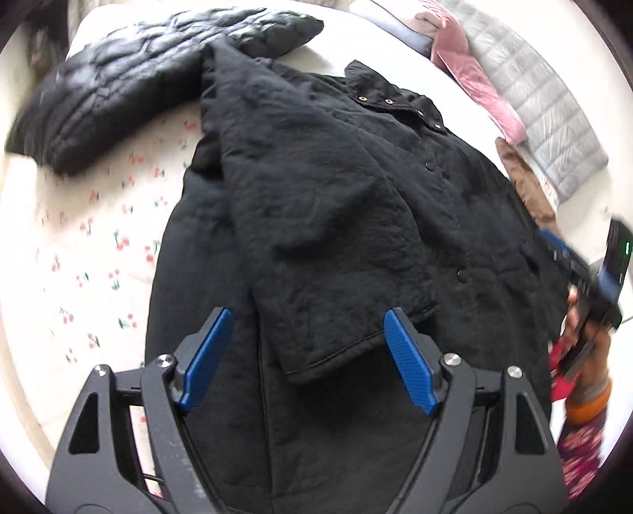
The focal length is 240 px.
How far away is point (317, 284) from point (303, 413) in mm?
88

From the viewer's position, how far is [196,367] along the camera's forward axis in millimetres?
68

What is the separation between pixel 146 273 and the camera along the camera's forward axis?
0.467ft

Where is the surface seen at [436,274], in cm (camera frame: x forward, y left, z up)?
(23.0, -13.4, -2.4)

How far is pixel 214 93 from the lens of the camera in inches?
7.22

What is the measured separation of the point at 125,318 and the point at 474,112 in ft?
3.71

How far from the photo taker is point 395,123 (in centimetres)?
32.0

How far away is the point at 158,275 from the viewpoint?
14.3 centimetres

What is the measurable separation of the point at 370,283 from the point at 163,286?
0.14m

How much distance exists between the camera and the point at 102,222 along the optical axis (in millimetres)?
139

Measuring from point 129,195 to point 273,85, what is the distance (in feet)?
0.51

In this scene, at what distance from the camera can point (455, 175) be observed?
0.33 meters

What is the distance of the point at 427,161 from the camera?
1.027 ft

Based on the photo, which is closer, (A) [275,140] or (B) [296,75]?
(A) [275,140]

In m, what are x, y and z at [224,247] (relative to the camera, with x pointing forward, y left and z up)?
(0.166, 0.060, 0.003)

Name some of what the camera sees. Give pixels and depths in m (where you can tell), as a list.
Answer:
- bed sheet (87,237)
- coat (336,206): 0.159 m

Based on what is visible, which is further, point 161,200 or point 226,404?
point 161,200

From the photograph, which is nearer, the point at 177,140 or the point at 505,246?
the point at 177,140
